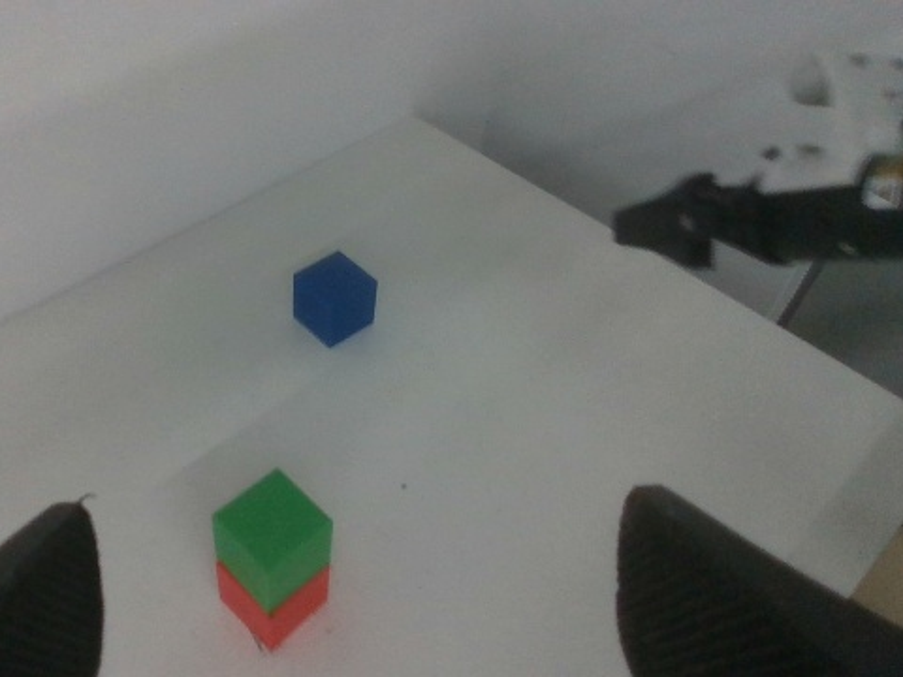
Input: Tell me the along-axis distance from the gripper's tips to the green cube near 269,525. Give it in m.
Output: 0.309
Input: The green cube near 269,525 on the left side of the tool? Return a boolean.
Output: true
